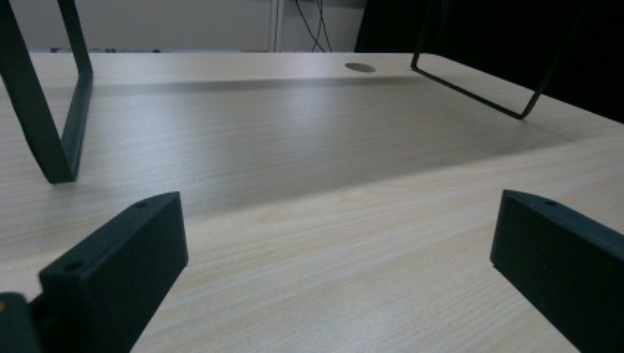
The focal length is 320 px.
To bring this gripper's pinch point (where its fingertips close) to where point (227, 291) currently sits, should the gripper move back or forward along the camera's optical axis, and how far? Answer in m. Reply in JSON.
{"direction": "forward", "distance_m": 0.054}

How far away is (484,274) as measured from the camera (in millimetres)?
202

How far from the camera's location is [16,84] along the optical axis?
18.4cm

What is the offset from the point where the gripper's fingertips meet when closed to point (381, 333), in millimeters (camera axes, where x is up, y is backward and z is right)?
(-71, -46, 25)

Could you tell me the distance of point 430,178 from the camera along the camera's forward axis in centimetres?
29.0

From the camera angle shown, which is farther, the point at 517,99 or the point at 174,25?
the point at 174,25

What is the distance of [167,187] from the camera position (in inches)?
9.14

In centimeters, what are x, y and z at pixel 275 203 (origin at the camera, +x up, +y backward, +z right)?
(-2.0, -23.3, -2.6)

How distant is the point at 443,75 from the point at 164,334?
61.6 centimetres

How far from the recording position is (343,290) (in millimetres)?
178

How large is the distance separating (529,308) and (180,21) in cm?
172.9

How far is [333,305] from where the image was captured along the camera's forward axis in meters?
0.170

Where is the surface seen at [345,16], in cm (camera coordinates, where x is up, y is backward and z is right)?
(91.5, -181.8, 18.8)

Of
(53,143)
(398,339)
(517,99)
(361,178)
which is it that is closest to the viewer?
(398,339)

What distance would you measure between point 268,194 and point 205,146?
0.088 meters

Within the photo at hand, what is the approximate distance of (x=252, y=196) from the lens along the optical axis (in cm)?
23.6

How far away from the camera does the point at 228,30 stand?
160.5 centimetres

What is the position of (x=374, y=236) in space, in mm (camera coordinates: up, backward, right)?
(-40, -218, 43)

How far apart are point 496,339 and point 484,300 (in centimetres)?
2.4

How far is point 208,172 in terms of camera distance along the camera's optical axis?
25.3 centimetres

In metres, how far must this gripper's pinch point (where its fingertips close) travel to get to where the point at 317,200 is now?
0.129

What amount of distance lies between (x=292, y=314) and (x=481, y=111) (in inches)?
17.06

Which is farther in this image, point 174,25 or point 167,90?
point 174,25

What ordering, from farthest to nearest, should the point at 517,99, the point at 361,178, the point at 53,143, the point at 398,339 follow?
the point at 517,99
the point at 361,178
the point at 53,143
the point at 398,339

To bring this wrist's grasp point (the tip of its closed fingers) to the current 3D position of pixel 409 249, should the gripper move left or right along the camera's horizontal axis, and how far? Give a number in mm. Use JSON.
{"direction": "right", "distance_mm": 55}

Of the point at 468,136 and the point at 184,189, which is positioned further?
the point at 468,136

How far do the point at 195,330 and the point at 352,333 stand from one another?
76mm
